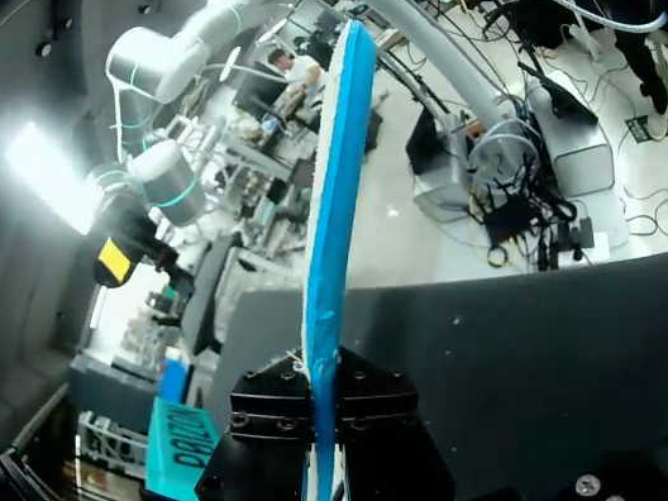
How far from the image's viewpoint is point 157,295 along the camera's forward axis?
13.112 feet

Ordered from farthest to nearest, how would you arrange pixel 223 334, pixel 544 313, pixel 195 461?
1. pixel 223 334
2. pixel 195 461
3. pixel 544 313

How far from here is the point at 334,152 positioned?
64mm

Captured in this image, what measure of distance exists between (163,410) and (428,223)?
1284mm

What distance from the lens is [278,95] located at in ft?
6.19

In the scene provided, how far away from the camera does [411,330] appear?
246 millimetres

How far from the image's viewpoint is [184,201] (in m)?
0.46

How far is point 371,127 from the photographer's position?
2110mm

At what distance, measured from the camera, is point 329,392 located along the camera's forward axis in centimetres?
8.0

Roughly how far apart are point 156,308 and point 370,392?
5.12 meters

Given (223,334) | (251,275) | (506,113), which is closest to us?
(506,113)

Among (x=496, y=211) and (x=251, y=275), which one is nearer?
(x=496, y=211)

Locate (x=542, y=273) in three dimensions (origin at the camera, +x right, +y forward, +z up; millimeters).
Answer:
(165, 164, -18)

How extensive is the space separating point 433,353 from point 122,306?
539.3 centimetres

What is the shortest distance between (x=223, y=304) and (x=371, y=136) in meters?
1.73

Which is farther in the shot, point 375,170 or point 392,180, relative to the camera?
point 375,170

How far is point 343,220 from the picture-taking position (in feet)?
0.23

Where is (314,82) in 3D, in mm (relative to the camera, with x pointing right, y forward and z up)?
(-162, 2090, 1527)

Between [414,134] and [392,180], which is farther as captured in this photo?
[392,180]

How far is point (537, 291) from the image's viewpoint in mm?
161

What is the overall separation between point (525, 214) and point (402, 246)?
676mm

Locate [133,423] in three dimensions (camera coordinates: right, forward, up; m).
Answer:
(-1.321, 1.116, -1.154)

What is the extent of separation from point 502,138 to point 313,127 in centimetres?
168.7
